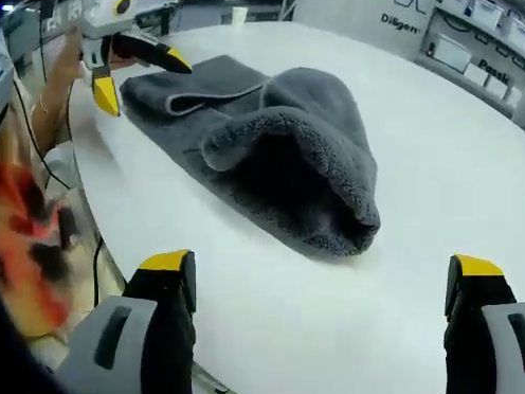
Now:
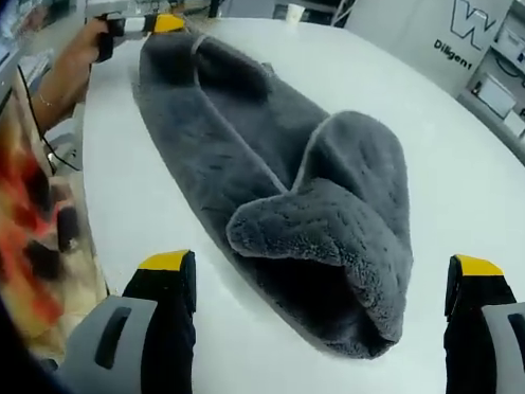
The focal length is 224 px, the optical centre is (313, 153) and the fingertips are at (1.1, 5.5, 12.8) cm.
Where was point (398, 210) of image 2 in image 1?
[354, 132]
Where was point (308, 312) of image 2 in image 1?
[282, 210]
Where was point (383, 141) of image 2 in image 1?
[329, 85]
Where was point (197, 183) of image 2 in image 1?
[175, 138]
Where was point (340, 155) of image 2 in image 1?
[289, 94]
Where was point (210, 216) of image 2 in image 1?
[189, 157]
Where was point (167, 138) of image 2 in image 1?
[146, 118]
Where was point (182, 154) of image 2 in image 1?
[160, 123]
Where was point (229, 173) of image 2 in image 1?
[201, 124]
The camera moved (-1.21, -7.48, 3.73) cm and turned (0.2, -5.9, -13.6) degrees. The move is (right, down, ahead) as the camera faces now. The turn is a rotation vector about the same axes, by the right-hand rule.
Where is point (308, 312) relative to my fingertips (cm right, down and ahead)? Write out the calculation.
Match in image 1: (282, 210)
Lens distortion: too large to triangulate
Depth ≈ 13.6 cm
Right of the camera ≈ -0.3 cm
Down from the camera ≈ 11.9 cm
Offset = (right, down, depth) - fingertips = (-0.3, 11.9, 13.6) - (1.1, 5.5, 12.8) = (-1.4, 6.4, 0.8) cm
Is that point where the fingertips would close? no
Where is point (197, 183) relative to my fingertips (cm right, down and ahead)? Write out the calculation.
Match in image 1: (175, 138)
Lens distortion: too large to triangulate
Depth ≈ 19.0 cm
Right of the camera ≈ -10.9 cm
Down from the camera ≈ 2.9 cm
Offset = (right, down, depth) - fingertips = (-10.9, 2.9, 19.0) - (1.1, 5.5, 12.8) = (-12.0, -2.6, 6.2) cm
Is that point where the fingertips would close? no
